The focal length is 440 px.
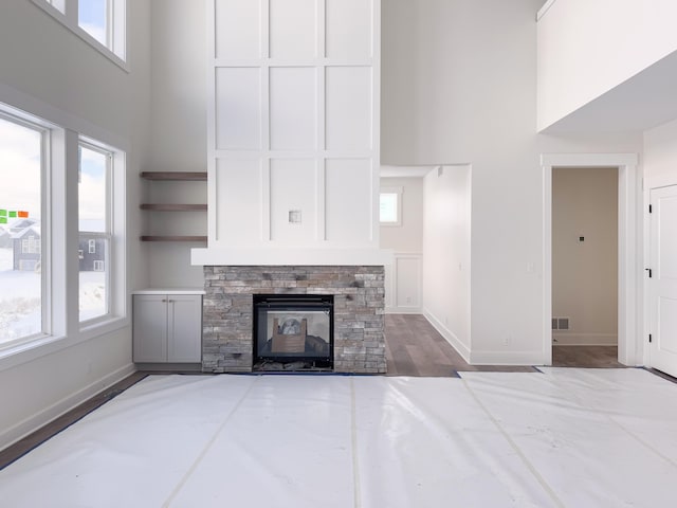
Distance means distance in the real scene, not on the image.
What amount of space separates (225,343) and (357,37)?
348 centimetres

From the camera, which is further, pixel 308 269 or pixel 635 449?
pixel 308 269

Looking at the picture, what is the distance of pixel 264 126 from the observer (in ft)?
15.0

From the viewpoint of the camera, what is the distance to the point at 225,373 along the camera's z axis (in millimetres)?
4594

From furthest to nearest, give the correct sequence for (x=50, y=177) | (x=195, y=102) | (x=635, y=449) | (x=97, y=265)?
(x=195, y=102) → (x=97, y=265) → (x=50, y=177) → (x=635, y=449)

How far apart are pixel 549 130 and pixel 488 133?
2.12 ft

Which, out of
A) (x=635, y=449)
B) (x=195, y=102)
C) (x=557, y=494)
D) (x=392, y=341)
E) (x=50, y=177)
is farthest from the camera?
(x=392, y=341)

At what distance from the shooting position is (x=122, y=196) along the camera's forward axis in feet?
14.8

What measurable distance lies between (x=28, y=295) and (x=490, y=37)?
17.2 feet

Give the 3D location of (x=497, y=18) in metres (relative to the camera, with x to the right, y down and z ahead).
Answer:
(1.82, -2.69, 4.98)

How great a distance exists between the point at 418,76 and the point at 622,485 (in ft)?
14.1

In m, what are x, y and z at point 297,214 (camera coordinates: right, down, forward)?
(-0.43, -0.42, 4.57)

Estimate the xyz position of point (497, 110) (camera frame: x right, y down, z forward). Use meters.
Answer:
(1.83, -1.65, 5.02)

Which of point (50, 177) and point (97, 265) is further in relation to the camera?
point (97, 265)

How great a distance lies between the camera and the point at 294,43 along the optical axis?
14.9ft

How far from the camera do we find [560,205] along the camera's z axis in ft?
19.6

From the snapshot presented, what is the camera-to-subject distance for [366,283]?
4.59m

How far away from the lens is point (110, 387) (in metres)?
4.15

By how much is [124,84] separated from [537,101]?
4491 millimetres

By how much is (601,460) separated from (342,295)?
8.57ft

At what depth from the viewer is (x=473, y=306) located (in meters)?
5.00

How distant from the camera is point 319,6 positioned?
4.50 metres
